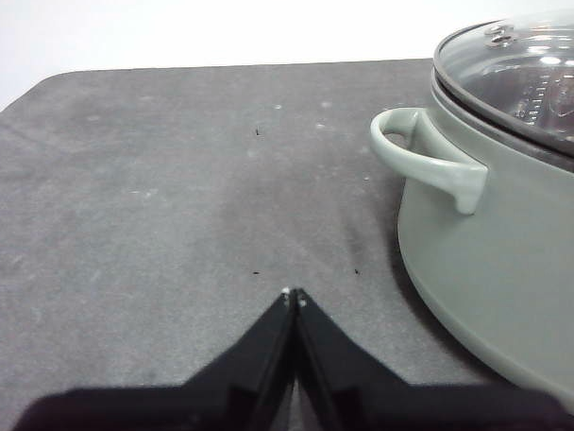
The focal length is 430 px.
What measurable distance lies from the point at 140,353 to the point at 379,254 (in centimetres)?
17.8

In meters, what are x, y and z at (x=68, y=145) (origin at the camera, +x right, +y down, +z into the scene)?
(-0.247, -0.080, 0.492)

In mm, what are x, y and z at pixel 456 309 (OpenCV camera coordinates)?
(89, 49, 224)

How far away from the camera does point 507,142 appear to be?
6.79 inches

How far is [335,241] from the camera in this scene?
1.105 feet

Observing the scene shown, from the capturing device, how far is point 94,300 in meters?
0.291

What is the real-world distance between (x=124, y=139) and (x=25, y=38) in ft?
1.150

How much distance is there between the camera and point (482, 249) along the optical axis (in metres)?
0.196

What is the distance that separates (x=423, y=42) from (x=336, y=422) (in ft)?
2.549

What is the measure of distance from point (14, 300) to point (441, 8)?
0.721 m

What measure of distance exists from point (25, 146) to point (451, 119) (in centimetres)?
47.4

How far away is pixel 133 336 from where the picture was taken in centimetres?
26.6

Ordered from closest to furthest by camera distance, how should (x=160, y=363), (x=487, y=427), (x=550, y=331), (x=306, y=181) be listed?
(x=487, y=427) → (x=550, y=331) → (x=160, y=363) → (x=306, y=181)

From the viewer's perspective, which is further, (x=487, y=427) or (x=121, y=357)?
(x=121, y=357)

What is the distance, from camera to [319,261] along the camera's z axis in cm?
31.8

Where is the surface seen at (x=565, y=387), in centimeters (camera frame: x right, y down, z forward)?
(12.1, 7.4, 18.4)

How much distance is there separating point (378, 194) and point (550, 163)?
232 mm

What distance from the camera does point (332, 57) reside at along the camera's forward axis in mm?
741

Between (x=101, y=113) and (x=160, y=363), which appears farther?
(x=101, y=113)

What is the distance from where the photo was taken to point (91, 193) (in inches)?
15.92

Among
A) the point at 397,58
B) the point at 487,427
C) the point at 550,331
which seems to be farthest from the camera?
the point at 397,58

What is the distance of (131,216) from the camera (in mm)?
372

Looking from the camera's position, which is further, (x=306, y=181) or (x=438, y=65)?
(x=306, y=181)
